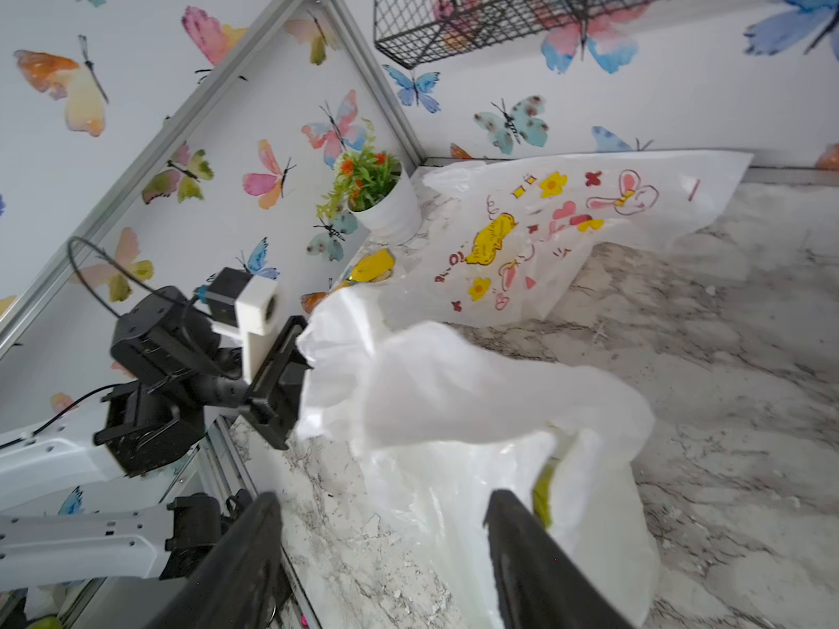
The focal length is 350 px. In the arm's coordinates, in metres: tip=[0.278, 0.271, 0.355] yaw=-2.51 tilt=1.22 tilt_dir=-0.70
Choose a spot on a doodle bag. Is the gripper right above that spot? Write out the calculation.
Doodle bag: pixel (499, 267)
Spot straight below the gripper: (578, 590)
Offset right in the image ≈ 0.018 m (measured parallel to the ground, though from here the point appears left of the landing spot)
Offset up in the image ≈ 0.321 m
Image right, in the arm's axes = (cos(yaw), sin(yaw)) = (cos(-2.51), sin(-2.51)) = (-0.807, -0.590)
Image up, in the arm's axes = (-sin(yaw), cos(yaw)) = (0.590, -0.807)
Move = offset right · image right + offset up · image up = 0.018 · (-0.807, -0.590) + 0.321 · (0.590, -0.807) = (0.175, -0.270) m
New position = tip + move = (0.278, 0.271) + (0.175, -0.270) = (0.453, 0.001) m
Distance to move = √(0.175² + (-0.270)²) = 0.322 m
Lined up (within 0.02 m)? 0.322 ≥ 0.02, so no
